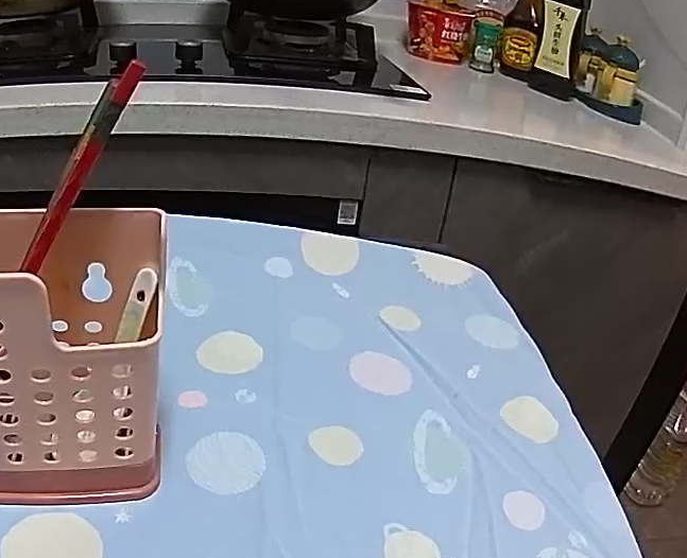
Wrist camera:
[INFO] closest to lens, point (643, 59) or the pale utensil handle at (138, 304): the pale utensil handle at (138, 304)
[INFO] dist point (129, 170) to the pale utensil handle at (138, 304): 50.7 centimetres
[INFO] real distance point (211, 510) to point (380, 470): 10.8 centimetres
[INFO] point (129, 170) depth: 78.1 centimetres
